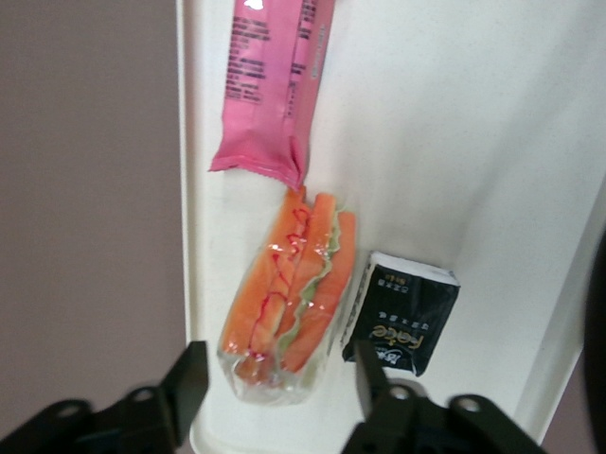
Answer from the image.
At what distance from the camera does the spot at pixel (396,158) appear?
218 mm.

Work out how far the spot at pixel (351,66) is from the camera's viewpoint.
202 mm.

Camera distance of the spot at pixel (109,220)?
249 mm.

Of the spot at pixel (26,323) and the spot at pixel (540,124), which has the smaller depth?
The spot at pixel (540,124).

